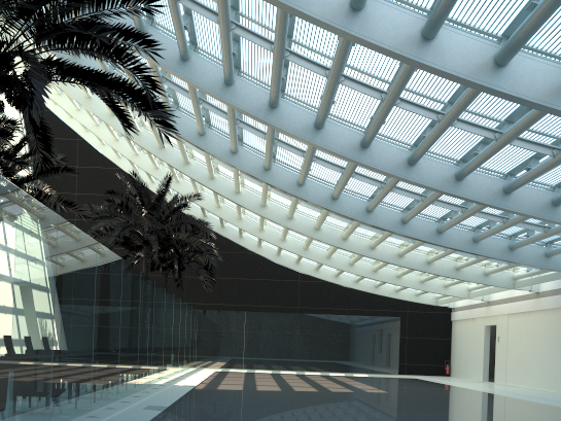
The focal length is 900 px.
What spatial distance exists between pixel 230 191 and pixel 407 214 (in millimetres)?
8469

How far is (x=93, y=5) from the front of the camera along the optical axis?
39.5 ft

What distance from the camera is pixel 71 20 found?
1209 cm

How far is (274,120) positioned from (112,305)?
15.8ft

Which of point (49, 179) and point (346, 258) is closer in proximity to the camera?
point (346, 258)

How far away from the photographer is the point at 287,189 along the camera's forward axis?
23.6 m

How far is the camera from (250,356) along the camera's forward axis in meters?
40.1

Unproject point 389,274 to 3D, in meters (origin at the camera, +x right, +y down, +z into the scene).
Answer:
(4.31, 2.54, 35.59)

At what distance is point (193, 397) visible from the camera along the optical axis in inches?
737

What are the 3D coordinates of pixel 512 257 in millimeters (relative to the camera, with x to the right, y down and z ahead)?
(6010, 1254, 23541)

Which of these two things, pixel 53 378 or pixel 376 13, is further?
pixel 376 13

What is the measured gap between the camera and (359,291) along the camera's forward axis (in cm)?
4207

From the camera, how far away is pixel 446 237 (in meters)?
23.6

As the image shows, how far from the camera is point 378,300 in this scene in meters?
42.0

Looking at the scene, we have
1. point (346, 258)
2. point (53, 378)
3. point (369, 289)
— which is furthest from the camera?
point (369, 289)

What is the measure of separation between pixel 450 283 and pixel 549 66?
23.5m

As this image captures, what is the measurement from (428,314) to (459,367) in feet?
10.5

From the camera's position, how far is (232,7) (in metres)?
14.8

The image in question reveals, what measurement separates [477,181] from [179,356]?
1607 centimetres

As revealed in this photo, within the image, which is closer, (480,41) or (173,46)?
(480,41)

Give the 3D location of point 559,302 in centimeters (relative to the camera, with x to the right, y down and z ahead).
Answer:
(852, 281, 2751)

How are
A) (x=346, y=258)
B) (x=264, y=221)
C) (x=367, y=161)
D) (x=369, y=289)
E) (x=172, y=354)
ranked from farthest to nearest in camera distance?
(x=369, y=289), (x=346, y=258), (x=264, y=221), (x=172, y=354), (x=367, y=161)

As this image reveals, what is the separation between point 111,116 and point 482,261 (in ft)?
42.5
